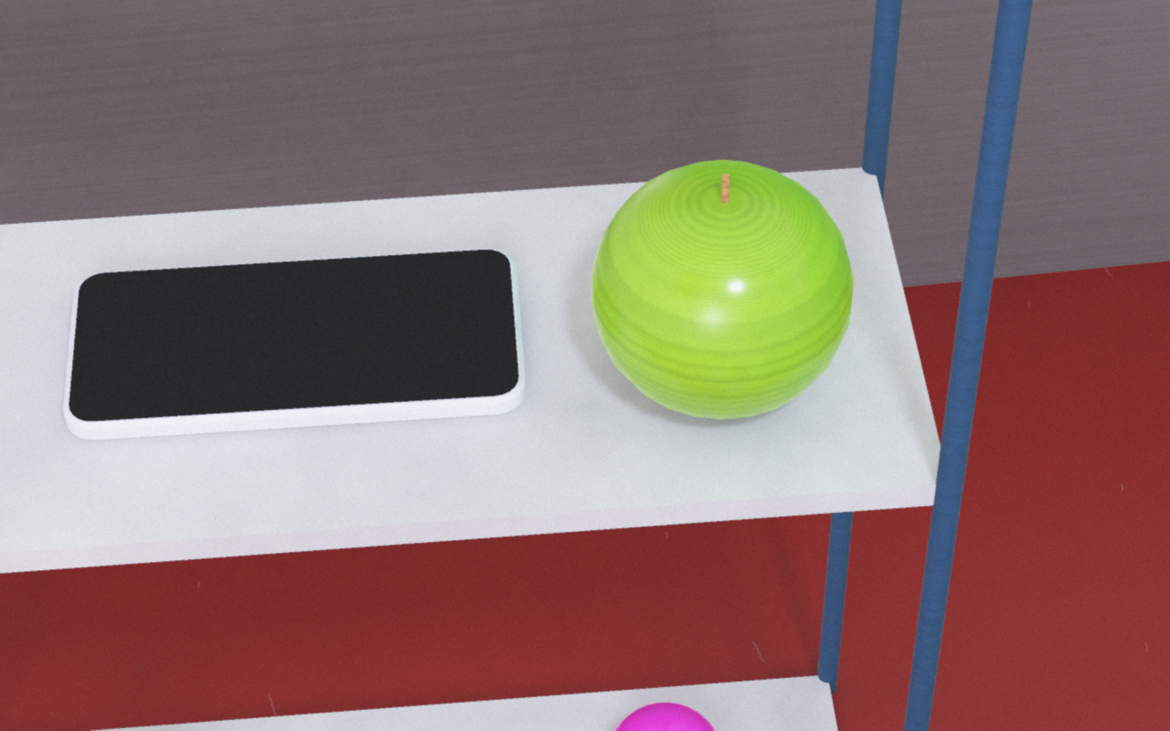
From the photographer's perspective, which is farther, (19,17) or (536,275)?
(19,17)

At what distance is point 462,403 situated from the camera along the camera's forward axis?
2.745ft

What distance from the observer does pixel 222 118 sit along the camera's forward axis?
3.891ft

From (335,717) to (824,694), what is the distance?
0.22 meters

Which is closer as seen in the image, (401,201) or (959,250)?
(401,201)

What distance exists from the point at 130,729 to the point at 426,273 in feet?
1.14

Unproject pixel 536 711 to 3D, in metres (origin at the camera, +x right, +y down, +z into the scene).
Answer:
(-0.022, 0.152, 1.132)

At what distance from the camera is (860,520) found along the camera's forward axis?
1217 mm

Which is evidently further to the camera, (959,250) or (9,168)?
(959,250)

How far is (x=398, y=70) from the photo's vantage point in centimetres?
117.9

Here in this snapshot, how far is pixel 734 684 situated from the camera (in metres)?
1.14

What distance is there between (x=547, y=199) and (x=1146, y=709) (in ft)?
1.33

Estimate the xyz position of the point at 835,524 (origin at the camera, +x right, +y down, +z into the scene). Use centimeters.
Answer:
(10.4, 6.6, 106.3)

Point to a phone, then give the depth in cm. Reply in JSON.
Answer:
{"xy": [294, 344], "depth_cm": 85.5}

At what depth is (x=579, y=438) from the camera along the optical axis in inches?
32.88

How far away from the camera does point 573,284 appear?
884mm

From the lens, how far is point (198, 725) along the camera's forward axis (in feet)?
3.71
